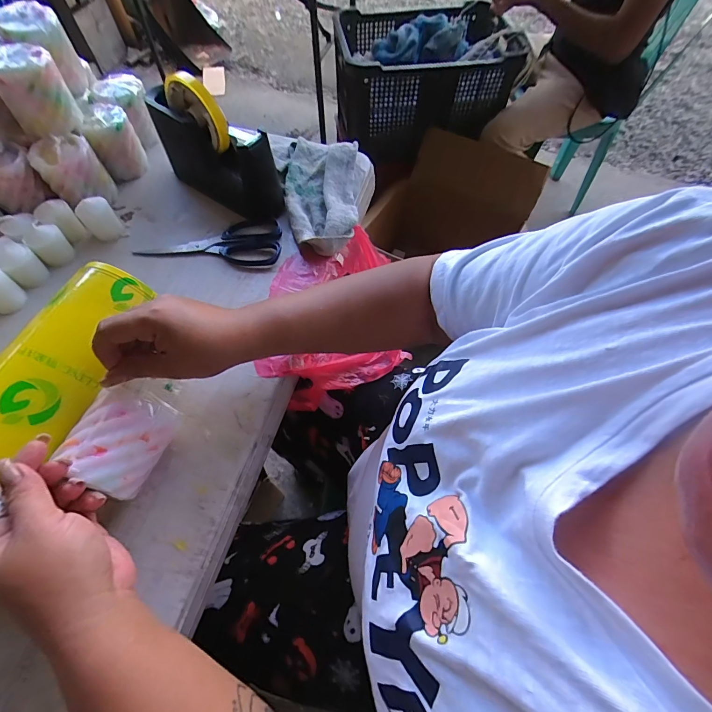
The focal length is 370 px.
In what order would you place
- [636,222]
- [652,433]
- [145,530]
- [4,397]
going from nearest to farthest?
[652,433], [636,222], [4,397], [145,530]

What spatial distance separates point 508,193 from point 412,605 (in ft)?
4.380

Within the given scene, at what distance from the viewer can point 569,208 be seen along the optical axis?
1.662 meters

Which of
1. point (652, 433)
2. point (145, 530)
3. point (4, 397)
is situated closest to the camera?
point (652, 433)

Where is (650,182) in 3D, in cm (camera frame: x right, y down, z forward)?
(147.1, -86.8, 183.3)

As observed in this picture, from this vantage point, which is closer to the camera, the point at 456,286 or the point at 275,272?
the point at 456,286

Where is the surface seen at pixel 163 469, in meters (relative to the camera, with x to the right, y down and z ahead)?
(-0.177, 0.105, 0.337)

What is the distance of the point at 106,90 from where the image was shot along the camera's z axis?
508mm

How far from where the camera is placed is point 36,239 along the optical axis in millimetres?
428

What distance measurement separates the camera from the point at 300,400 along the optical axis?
0.509 meters

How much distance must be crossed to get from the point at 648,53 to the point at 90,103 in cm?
148.8

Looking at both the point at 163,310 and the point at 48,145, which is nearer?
the point at 163,310

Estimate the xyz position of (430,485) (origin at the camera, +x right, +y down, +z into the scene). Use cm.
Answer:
(5.0, 8.7, 24.5)

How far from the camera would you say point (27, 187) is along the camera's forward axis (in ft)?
1.503

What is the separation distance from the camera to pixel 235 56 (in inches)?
86.67

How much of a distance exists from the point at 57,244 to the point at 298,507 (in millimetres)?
820

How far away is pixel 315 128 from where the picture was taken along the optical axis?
2.095 metres

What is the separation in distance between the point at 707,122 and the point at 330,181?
2.586 m

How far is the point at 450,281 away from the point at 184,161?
0.396 m

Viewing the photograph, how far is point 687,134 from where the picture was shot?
190.6cm

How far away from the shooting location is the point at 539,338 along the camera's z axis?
227 mm

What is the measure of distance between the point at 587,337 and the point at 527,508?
0.098 meters

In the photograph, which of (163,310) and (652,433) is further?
(163,310)
